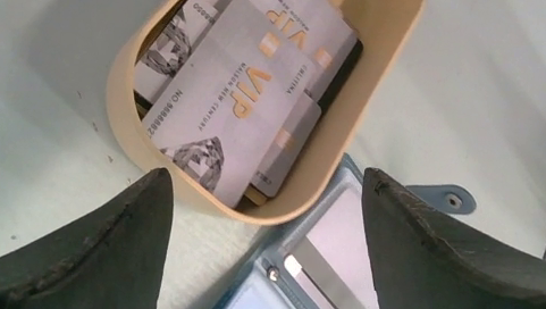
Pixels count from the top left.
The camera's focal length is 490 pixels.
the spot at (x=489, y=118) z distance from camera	0.359 meters
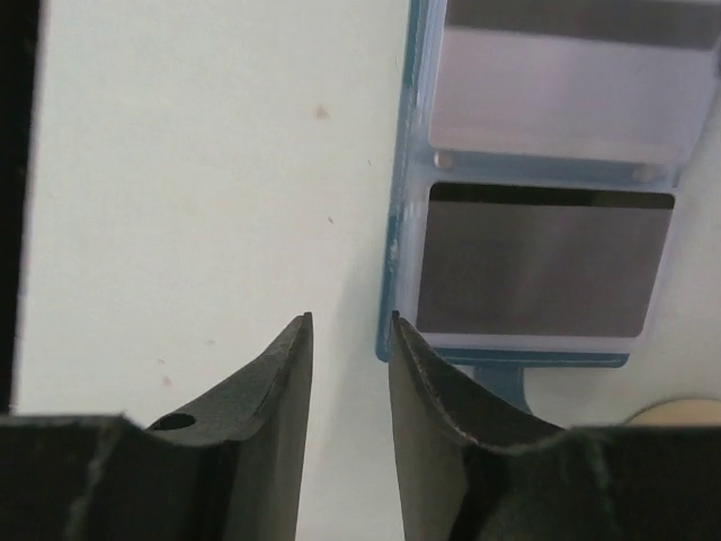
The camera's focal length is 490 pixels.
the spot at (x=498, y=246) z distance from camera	0.165 meters
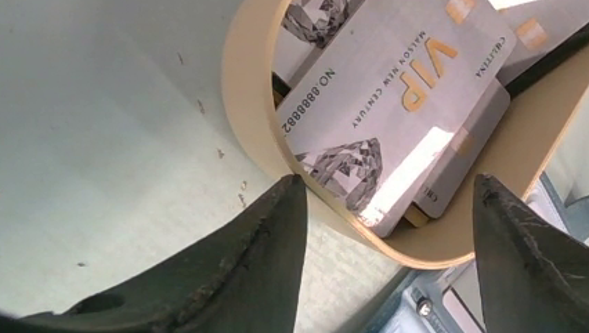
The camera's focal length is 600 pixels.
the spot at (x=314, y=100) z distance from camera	0.169 meters
